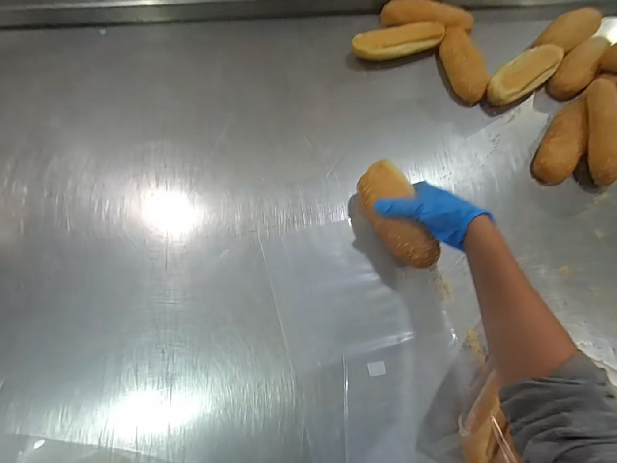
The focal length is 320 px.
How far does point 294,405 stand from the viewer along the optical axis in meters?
0.41

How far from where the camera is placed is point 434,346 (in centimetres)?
43.7

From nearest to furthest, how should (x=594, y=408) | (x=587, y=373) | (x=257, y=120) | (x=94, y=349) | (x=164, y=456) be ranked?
(x=594, y=408) < (x=587, y=373) < (x=164, y=456) < (x=94, y=349) < (x=257, y=120)

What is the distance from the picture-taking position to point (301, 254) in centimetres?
48.6

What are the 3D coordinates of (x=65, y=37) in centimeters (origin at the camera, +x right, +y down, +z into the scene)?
(-52.2, -41.5, 68.5)

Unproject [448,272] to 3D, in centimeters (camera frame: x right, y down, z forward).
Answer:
(20.7, 6.0, 47.2)

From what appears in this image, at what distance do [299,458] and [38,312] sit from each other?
1.333 ft

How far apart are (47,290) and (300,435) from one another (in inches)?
16.05

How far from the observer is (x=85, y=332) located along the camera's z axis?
0.44m

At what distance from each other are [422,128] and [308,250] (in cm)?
30.0

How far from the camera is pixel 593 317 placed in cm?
45.7

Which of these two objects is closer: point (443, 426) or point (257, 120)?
point (443, 426)

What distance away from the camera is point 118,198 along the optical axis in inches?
20.15

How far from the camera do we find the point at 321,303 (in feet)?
1.51

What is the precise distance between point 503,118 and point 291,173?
396mm

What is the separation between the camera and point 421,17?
624mm

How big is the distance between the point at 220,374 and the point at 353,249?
0.838ft

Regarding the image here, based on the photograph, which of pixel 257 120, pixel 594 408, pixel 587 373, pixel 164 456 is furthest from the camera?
pixel 257 120

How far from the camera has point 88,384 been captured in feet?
1.38

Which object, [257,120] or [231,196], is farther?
[257,120]

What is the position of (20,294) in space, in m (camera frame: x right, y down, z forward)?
(-0.411, 0.090, 0.455)

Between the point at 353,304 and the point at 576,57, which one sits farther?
the point at 576,57

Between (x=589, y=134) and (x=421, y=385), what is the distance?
1.609 feet
